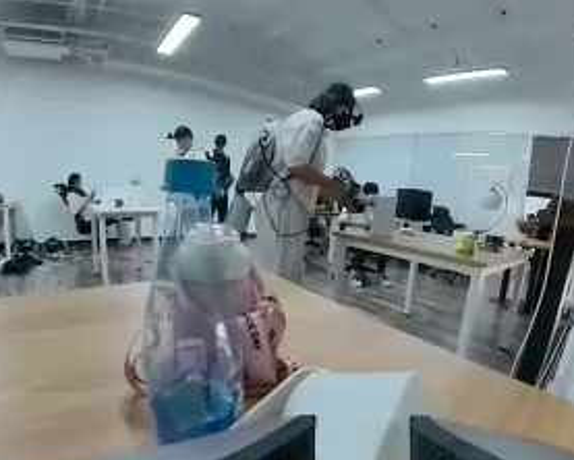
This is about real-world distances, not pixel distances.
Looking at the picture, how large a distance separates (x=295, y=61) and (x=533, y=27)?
13.625ft

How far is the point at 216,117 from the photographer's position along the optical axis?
5801 millimetres

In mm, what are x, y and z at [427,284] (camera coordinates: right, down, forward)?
(1678, 643, 3436)

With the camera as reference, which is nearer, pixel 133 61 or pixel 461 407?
pixel 461 407

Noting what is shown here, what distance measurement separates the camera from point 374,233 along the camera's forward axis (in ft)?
6.16

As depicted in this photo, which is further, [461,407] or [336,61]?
[336,61]

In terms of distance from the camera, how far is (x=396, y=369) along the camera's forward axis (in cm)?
36.6

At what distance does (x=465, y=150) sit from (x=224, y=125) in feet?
13.99

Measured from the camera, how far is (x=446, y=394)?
0.30 meters

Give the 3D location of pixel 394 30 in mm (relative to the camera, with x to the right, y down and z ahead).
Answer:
(1494, -3107, 4245)

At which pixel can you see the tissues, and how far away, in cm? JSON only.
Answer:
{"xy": [361, 423], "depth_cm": 14.9}

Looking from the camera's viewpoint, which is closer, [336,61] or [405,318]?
[405,318]

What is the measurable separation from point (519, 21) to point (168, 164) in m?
5.02

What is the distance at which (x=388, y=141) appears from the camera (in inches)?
213.76

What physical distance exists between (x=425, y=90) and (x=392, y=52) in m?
0.88

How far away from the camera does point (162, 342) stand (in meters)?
0.18

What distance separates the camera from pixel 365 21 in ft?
13.81

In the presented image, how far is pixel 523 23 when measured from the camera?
121.28 inches
